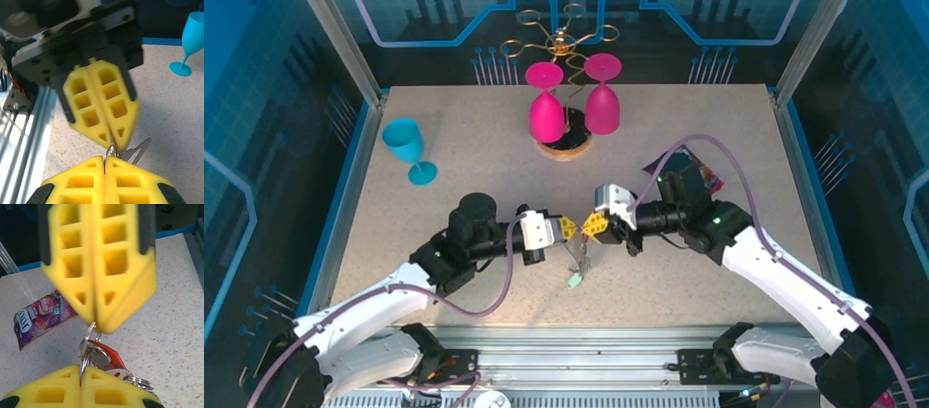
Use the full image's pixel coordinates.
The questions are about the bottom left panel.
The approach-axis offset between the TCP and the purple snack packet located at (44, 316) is 340mm.
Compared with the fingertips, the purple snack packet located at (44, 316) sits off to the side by 89mm left.
